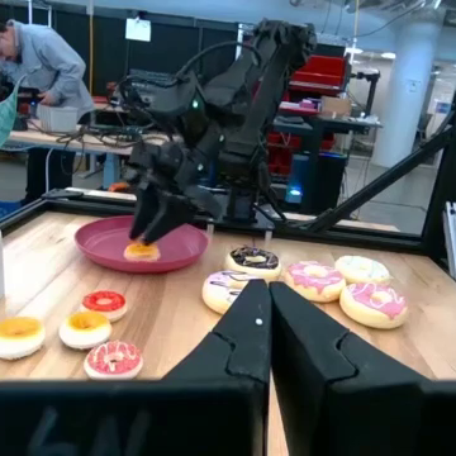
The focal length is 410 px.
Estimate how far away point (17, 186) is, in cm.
333.9
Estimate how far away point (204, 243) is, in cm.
62.3
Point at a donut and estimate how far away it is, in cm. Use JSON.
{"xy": [317, 280], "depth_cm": 54.4}
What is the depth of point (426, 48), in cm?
433.4
